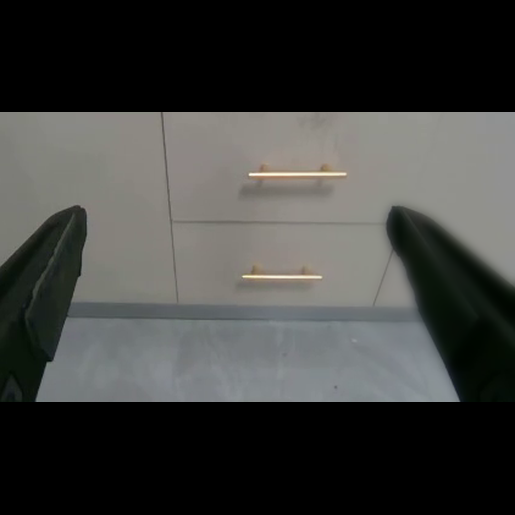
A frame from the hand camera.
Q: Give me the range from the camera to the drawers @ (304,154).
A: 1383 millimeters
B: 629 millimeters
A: B
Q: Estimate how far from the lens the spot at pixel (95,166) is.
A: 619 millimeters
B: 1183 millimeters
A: A
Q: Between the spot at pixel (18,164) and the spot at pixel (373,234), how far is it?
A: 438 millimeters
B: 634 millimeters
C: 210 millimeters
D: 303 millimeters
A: B
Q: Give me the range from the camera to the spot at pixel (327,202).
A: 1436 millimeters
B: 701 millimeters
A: B
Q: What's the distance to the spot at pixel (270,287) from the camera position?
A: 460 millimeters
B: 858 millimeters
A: B
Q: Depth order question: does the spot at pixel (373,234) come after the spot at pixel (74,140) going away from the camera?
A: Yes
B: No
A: A
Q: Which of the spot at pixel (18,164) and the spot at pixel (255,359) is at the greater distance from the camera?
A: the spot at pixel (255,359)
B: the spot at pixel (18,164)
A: A
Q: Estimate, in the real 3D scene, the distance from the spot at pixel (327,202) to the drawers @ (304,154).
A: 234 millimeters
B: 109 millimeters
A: B
